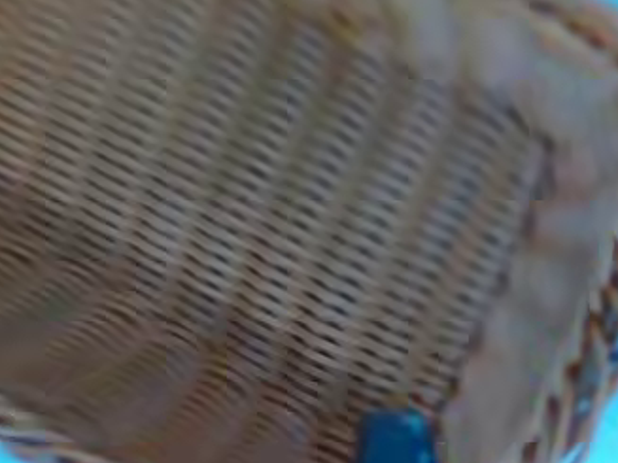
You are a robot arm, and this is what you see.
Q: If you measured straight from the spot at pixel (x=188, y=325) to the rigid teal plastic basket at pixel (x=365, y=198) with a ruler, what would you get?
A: no rigid teal plastic basket visible
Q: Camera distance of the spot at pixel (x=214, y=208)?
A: about 44.0 cm
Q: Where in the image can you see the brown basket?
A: (x=193, y=189)
